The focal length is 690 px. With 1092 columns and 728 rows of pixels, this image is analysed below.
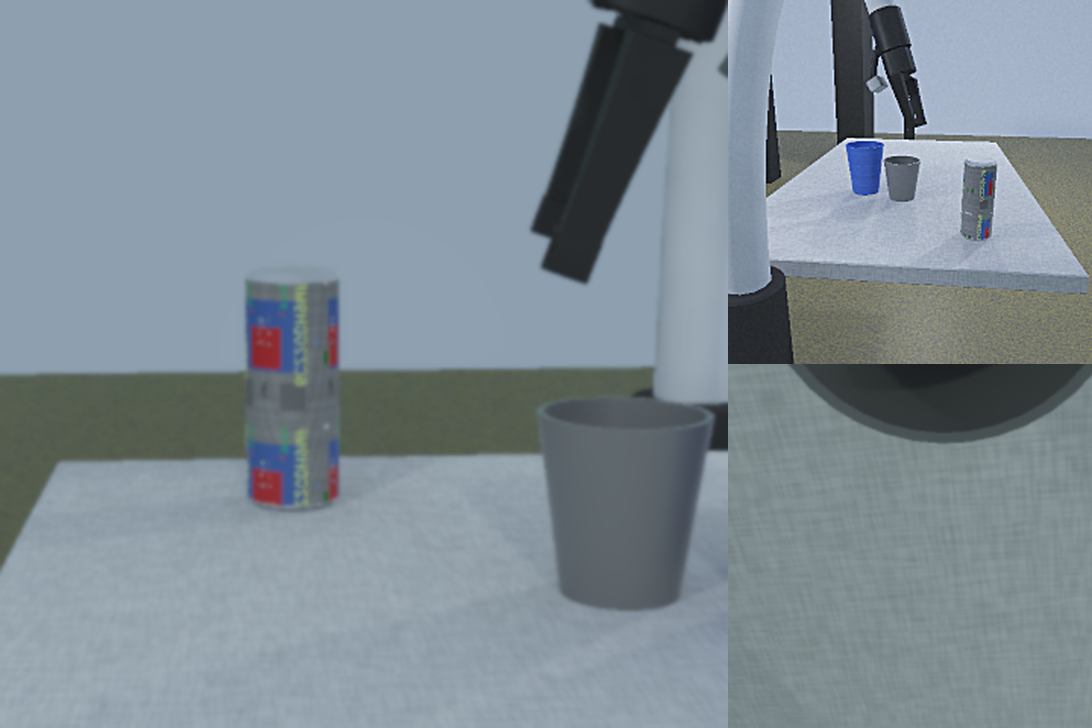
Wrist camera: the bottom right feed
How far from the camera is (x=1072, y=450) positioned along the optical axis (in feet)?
0.853

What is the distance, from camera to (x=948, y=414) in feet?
0.548

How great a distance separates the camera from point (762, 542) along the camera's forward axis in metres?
0.304

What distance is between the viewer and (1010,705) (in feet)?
1.177

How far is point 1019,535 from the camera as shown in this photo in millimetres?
289

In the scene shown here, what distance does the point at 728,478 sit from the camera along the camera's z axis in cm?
28.3
